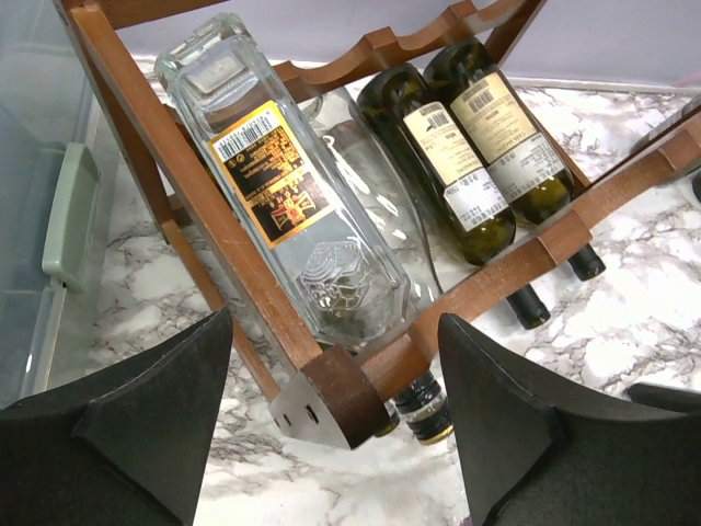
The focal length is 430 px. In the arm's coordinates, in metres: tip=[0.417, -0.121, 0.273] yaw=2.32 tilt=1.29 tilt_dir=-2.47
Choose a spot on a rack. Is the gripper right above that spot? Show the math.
Rack: at (330, 402)
Spot straight below the gripper: (278, 401)
Gap right in the picture ~ -0.003 m
Gap up in the picture ~ -0.028 m
Picture right, in the arm's axes = (cos(yaw), sin(yaw)) = (cos(2.32), sin(2.32)) = (-0.681, 0.732)
Picture up, in the arm's axes = (-sin(yaw), cos(yaw)) = (-0.732, -0.681)
Move = gap right * picture right + gap up * picture up = -0.003 * (-0.681, 0.732) + (-0.028) * (-0.732, -0.681) = (0.023, 0.017) m
New position = tip + move = (0.417, -0.121) + (0.023, 0.017) = (0.440, -0.104) m
Length of the move = sqrt(0.023**2 + 0.017**2) = 0.029 m
Lined up (within 0.02 m)? 0.029 >= 0.02, so no
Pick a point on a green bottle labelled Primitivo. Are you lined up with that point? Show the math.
Green bottle labelled Primitivo: at (527, 169)
Spot straight below the gripper: (278, 401)
Gap right in the picture ~ 0.233 m
Gap up in the picture ~ 0.226 m
Picture right, in the arm's axes = (cos(yaw), sin(yaw)) = (cos(2.32), sin(2.32)) = (-0.681, 0.732)
Picture up, in the arm's axes = (-sin(yaw), cos(yaw)) = (-0.732, -0.681)
Move = gap right * picture right + gap up * picture up = 0.233 * (-0.681, 0.732) + 0.226 * (-0.732, -0.681) = (-0.324, 0.017) m
New position = tip + move = (0.417, -0.121) + (-0.324, 0.017) = (0.093, -0.104) m
Length of the move = sqrt((-0.324)**2 + 0.017**2) = 0.324 m
Lined up (within 0.02 m)? 0.324 >= 0.02, so no
